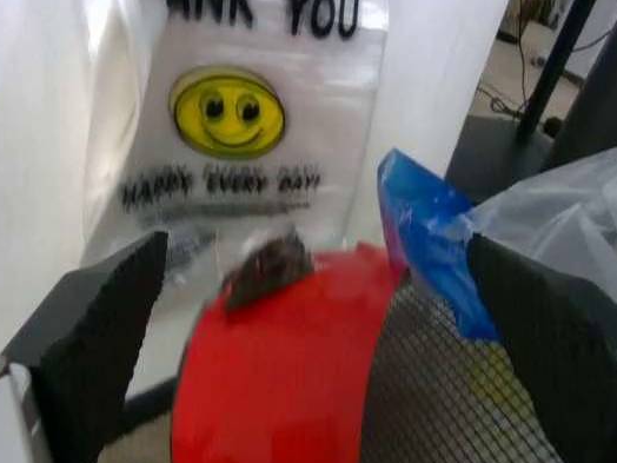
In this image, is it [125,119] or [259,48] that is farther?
[259,48]

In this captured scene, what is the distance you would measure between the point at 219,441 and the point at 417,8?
472 mm

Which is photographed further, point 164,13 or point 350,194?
point 350,194

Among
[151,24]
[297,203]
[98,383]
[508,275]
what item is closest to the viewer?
[98,383]

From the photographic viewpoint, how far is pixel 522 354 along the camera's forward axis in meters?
0.11

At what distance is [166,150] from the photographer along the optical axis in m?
0.37

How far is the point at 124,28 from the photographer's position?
241 millimetres

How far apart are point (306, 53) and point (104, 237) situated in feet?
0.77

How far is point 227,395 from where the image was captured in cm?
23.3

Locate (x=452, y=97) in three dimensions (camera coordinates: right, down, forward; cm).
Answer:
(24.3, -16.9, 66.4)

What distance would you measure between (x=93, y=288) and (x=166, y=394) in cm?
51.0

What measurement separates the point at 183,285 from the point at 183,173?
0.320 ft

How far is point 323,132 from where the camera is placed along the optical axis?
0.43 metres

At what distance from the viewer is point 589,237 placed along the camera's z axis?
148mm

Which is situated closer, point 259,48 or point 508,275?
point 508,275

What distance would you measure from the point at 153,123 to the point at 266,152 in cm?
11.7

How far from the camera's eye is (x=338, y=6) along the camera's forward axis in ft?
1.23

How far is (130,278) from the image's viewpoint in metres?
0.10

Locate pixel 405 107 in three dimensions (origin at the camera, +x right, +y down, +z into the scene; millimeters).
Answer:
(148, -141, 596)

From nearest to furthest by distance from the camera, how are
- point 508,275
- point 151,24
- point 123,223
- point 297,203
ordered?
point 508,275 → point 151,24 → point 123,223 → point 297,203

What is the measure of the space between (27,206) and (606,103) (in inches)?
32.67

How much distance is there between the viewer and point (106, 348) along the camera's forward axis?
87mm

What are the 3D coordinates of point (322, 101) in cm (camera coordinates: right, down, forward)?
(1.4, -10.3, 41.0)
